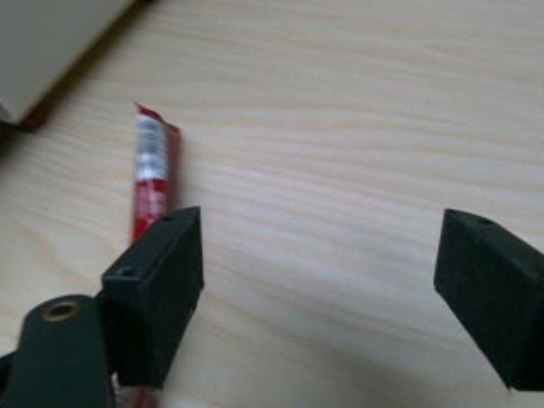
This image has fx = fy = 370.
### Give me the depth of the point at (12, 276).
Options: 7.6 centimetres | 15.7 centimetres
15.7 centimetres

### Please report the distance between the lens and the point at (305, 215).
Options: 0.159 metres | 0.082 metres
0.159 metres

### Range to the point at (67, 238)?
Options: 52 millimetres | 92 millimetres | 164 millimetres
164 millimetres

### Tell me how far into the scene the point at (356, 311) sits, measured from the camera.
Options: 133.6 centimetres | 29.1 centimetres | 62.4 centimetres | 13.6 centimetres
13.6 centimetres

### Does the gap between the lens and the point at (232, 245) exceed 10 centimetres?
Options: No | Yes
Yes

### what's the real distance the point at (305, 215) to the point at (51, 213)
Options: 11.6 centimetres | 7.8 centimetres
11.6 centimetres

